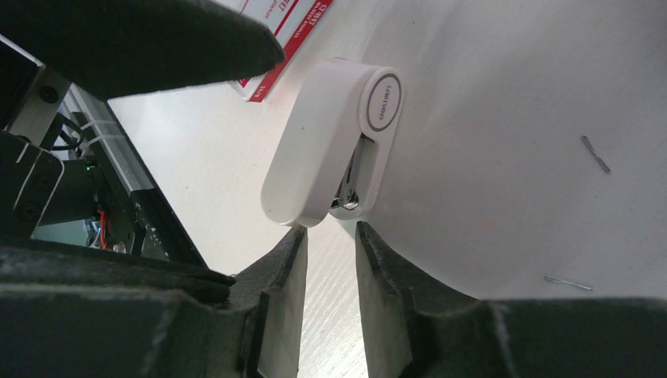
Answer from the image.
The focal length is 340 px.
Operator: For my lab report, what is the width of the white stapler? Answer in cm. Roughly is fine.
Robot: 4 cm
